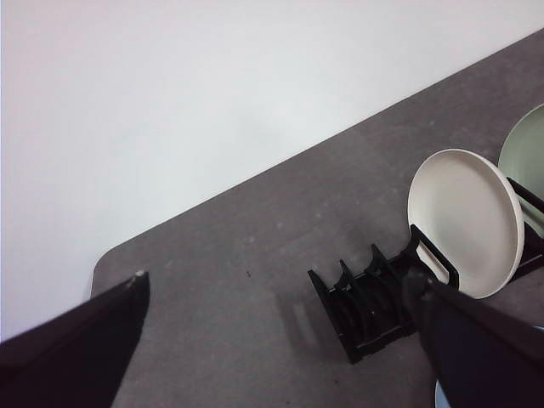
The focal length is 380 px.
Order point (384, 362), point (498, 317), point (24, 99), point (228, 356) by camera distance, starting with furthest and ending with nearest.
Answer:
point (24, 99) > point (228, 356) > point (384, 362) > point (498, 317)

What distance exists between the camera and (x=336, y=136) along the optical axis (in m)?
0.942

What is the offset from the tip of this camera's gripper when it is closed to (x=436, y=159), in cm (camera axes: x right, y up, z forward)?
(22.2, 9.0, 41.1)

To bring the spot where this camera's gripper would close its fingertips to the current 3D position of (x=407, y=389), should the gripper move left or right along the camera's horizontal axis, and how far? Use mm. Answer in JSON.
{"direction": "right", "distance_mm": 165}

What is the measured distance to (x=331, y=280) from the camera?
654 mm

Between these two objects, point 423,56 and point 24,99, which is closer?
point 24,99

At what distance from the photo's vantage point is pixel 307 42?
805 millimetres

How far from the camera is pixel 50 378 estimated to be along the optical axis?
0.082m

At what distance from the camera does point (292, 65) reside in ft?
2.701

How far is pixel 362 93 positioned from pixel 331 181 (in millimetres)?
238

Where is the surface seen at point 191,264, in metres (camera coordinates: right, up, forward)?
(-0.179, -0.125, 0.798)

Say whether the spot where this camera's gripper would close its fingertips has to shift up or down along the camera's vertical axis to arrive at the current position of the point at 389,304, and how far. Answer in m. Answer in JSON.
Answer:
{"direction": "down", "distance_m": 0.120}

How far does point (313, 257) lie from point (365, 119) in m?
0.423

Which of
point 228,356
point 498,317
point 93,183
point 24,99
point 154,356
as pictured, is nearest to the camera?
point 498,317

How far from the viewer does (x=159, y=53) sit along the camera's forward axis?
74.1 cm

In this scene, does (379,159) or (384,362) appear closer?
(384,362)

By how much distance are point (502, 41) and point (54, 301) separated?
4.145 feet

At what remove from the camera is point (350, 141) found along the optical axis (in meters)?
0.908

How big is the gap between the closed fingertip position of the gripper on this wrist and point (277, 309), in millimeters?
537

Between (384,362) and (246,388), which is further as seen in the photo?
(246,388)

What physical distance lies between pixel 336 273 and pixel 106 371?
582 mm

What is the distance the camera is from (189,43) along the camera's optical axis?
29.42 inches

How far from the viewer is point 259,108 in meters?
0.856

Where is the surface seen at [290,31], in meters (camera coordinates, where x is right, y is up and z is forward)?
(0.024, 0.350, 0.784)

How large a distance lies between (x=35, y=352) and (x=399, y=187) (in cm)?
73.2

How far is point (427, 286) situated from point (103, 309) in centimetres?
9.1

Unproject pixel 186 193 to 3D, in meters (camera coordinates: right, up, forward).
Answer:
(-0.219, 0.027, 0.920)
